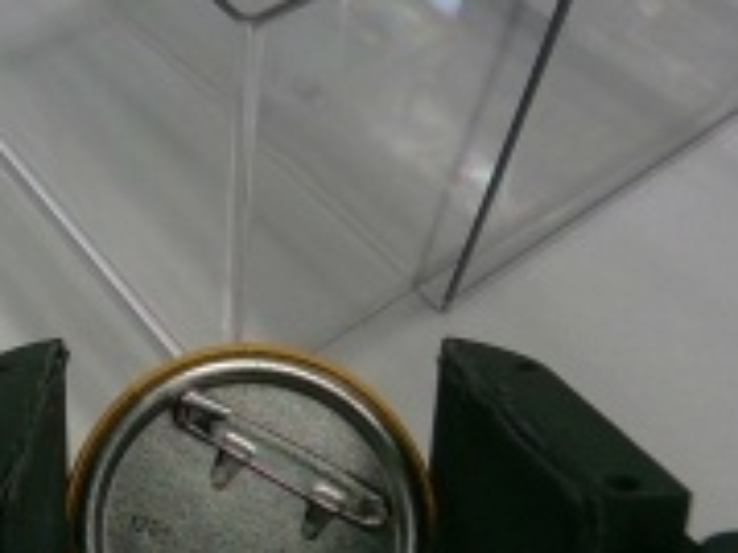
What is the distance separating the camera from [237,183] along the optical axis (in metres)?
0.132

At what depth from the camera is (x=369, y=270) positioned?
7.73 inches

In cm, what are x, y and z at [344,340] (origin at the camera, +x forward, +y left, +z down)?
(21.1, 0.6, 1.5)

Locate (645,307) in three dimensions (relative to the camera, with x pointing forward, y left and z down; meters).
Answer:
(0.230, -0.063, 0.008)

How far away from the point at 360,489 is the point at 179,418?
2.1 centimetres

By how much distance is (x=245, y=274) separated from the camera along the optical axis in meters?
0.158

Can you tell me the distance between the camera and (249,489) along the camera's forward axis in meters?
0.093

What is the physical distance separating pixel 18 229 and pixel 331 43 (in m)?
0.127

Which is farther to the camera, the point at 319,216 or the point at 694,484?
the point at 694,484

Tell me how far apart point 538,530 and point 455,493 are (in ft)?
0.051

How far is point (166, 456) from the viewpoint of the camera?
9.3 centimetres

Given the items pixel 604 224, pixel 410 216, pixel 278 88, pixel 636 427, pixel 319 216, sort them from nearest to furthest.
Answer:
pixel 278 88 → pixel 319 216 → pixel 410 216 → pixel 636 427 → pixel 604 224

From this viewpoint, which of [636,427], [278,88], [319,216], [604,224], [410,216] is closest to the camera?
[278,88]

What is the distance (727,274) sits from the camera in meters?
0.240

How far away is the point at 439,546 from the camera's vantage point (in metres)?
0.092

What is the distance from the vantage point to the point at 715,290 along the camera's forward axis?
236 millimetres

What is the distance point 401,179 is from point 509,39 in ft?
0.101

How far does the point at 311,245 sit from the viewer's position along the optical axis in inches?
6.66

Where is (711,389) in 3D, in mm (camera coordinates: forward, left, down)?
(218, -74, 26)

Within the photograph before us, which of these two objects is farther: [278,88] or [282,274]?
[282,274]

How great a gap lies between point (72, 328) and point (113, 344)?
11 mm

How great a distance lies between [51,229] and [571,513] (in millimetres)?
179

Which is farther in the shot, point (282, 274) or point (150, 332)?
point (150, 332)
